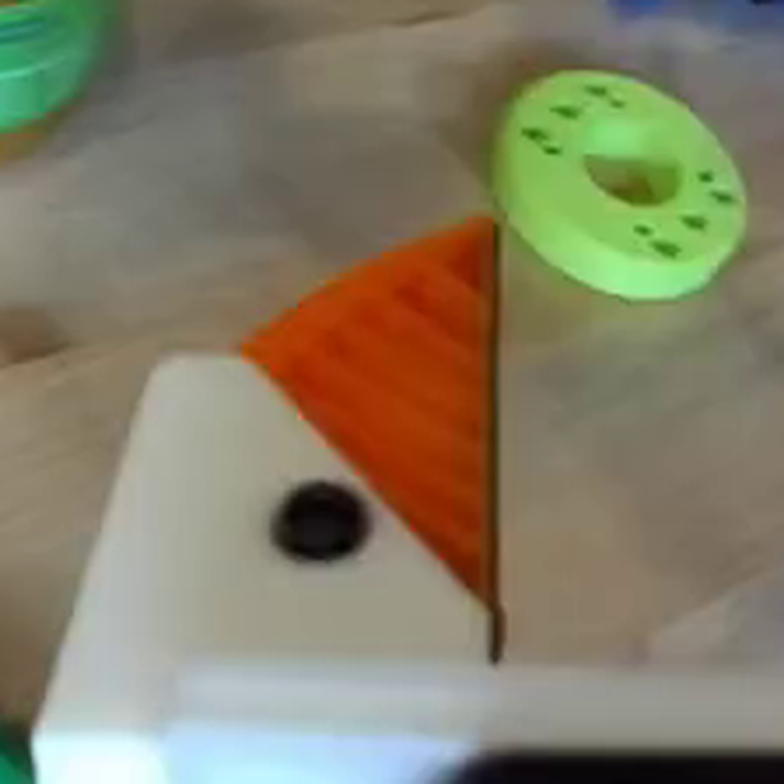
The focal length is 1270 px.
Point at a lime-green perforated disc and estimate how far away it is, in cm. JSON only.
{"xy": [614, 169], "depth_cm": 45.6}
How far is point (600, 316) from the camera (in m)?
0.418
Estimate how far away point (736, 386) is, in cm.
41.9
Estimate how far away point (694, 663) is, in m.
0.352
